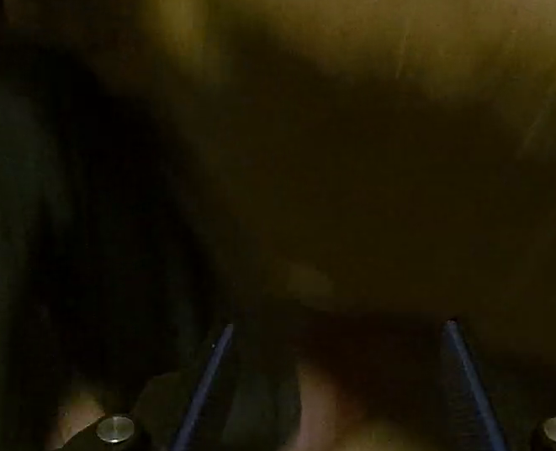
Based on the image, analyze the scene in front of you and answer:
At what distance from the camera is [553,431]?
70mm

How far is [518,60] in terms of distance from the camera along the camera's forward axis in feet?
0.405

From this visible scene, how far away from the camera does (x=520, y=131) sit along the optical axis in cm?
13.2

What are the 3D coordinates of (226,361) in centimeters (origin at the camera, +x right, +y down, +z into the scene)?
(-1.1, 2.9, 10.6)

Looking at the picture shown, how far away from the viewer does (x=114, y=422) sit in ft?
0.272

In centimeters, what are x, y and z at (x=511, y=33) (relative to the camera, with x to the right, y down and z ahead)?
(6.2, -5.2, 12.2)

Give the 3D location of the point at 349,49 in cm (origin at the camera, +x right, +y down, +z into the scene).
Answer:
(2.3, -5.8, 16.2)

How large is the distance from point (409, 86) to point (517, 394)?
0.333 feet

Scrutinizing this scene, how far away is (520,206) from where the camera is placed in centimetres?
14.8

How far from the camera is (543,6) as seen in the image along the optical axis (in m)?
0.114

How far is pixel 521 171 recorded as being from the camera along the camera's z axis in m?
0.140

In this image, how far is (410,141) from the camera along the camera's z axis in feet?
0.547

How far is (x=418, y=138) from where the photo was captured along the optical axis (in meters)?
0.163
